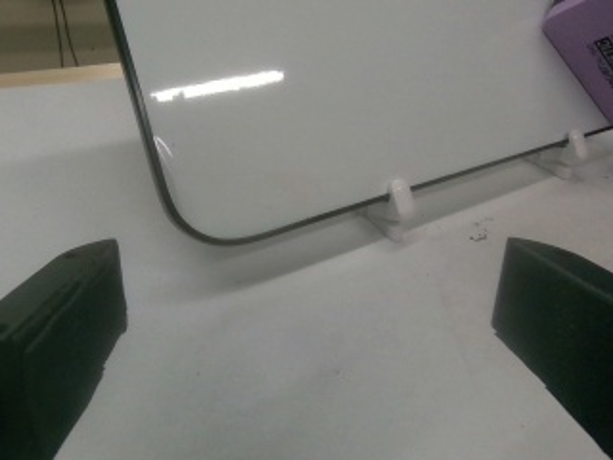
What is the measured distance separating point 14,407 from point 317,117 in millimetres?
184

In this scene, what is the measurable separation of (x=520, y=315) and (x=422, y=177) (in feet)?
0.543

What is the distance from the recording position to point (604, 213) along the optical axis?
301 millimetres

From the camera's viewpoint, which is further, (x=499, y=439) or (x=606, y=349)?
(x=499, y=439)

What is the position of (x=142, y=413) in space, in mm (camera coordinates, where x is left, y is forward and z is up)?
(63, 154, -70)

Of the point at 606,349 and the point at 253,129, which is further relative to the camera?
the point at 253,129

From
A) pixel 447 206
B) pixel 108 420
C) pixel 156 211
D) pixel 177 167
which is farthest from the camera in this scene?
pixel 447 206

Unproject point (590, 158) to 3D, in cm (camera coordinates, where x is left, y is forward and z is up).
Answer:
(-23.4, 36.4, 6.0)

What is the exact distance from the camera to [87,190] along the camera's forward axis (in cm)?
24.6

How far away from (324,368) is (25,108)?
302 millimetres

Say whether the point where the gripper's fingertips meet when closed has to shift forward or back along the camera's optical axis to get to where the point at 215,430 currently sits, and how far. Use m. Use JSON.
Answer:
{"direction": "forward", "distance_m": 0.040}

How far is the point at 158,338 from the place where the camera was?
0.178 m

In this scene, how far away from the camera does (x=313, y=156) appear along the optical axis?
21.2cm

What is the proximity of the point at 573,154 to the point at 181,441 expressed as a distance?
12.52 inches

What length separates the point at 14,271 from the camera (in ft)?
0.636

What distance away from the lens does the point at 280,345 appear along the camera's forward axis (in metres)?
0.185

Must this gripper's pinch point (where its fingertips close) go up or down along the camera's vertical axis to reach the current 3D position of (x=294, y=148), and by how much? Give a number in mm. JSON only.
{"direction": "up", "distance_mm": 48}

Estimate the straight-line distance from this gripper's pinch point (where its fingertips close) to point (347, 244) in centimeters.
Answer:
13.0

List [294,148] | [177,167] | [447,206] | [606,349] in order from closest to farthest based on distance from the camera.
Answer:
[606,349] → [177,167] → [294,148] → [447,206]

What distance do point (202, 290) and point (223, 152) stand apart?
2.68 inches

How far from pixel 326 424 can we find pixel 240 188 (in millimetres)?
107

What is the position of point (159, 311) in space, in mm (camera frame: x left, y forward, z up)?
(69, 189, -38)

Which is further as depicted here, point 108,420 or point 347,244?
point 347,244

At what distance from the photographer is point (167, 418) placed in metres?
0.154

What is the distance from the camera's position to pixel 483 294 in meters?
0.227

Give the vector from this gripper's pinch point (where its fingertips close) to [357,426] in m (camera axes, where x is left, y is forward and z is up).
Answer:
(-0.020, 0.049, -0.069)

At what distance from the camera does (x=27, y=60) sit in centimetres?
111.2
